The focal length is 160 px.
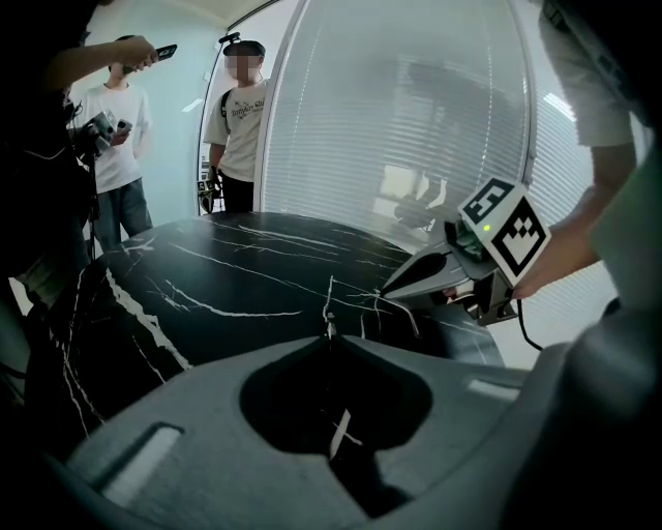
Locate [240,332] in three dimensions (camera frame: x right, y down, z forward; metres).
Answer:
(-0.091, 0.070, 0.138)

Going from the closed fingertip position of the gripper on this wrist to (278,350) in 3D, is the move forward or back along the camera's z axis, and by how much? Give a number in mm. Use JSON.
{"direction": "back", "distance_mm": 30}

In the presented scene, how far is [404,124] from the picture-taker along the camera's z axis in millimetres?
406

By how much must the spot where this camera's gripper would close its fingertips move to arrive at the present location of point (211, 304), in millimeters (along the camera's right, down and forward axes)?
(-149, -4, 46)

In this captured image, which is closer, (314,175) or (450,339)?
(450,339)

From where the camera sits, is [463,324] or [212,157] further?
[212,157]

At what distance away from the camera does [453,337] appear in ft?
0.574

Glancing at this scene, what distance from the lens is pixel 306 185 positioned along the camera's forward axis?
634 millimetres

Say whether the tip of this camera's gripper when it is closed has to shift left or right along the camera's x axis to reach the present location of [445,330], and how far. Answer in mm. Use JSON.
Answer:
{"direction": "right", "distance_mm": 157}

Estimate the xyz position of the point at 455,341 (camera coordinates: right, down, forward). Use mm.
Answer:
(174, 108, 170)

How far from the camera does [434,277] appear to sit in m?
0.146

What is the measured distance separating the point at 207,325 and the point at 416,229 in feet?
1.997

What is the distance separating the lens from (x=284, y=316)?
17.0 cm

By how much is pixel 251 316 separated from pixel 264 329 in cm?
2.4

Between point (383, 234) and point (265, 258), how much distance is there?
17.70 inches

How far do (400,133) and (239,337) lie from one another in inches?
27.12

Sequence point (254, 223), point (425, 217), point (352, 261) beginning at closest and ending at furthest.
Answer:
point (352, 261) < point (254, 223) < point (425, 217)

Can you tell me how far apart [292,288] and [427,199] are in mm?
528

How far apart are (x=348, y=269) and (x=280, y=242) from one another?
164 millimetres

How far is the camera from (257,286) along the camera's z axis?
203 millimetres

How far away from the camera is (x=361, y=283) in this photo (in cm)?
25.8

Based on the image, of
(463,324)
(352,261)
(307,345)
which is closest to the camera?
(307,345)

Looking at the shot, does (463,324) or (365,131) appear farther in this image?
(365,131)

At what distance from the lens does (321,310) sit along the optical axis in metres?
0.189

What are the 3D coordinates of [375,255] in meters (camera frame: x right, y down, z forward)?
(0.112, -0.021, 0.378)

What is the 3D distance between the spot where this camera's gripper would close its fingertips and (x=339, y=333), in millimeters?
58

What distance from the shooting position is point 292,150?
60.4 cm
